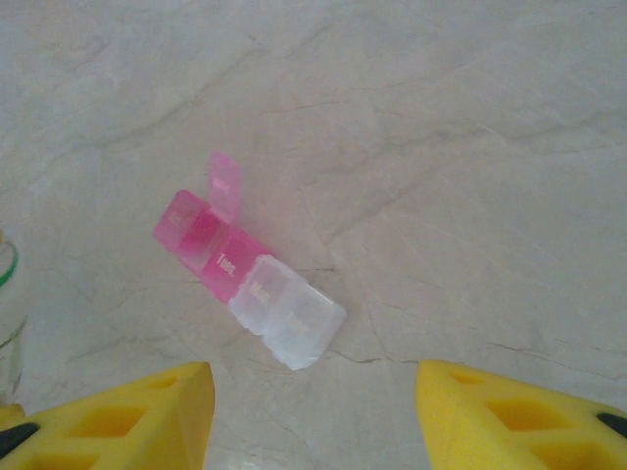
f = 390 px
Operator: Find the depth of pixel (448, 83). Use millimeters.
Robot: 221
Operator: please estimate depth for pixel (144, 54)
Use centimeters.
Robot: 36.0
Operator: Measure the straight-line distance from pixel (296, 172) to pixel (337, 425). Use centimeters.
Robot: 15.1
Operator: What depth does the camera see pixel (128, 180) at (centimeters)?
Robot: 32.3
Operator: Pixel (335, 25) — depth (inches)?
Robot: 10.5
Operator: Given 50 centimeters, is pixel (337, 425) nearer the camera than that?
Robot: yes
